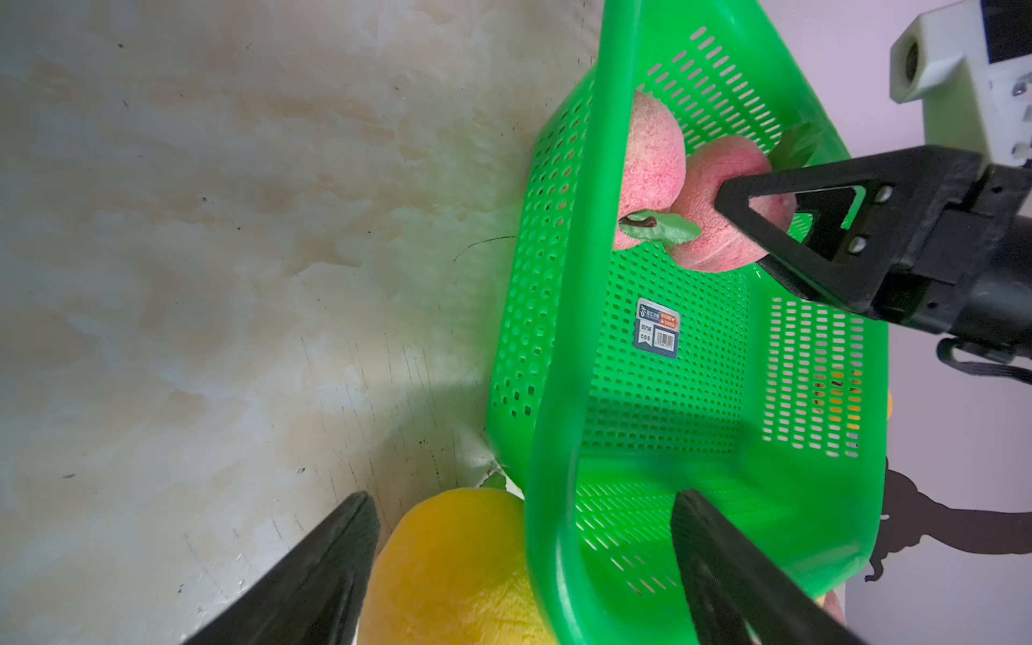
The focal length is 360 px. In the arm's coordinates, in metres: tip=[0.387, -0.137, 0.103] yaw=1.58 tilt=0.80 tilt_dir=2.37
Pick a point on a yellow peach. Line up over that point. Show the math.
Yellow peach: at (452, 569)
Where the gripper would land: (511, 509)
Error right in the image ≈ -0.002 m
Error up in the image ≈ -0.028 m
Image right, in the arm's axes = (cos(yaw), sin(yaw)) = (cos(1.58), sin(1.58)) = (-0.009, 1.000)
Image up, in the arm's axes = (-sin(yaw), cos(yaw)) = (-1.000, -0.009)
Move = error right * image right + error up * image up = -0.002 * (-0.009, 1.000) + (-0.028) * (-1.000, -0.009) = (0.028, -0.002) m
Goal = tip + move = (0.387, -0.137) + (0.028, -0.002) = (0.415, -0.139) m
Distance to move = sqrt(0.028^2 + (-0.002)^2) = 0.028 m
Lined up to begin with (within 0.02 m)? 0.028 >= 0.02, so no
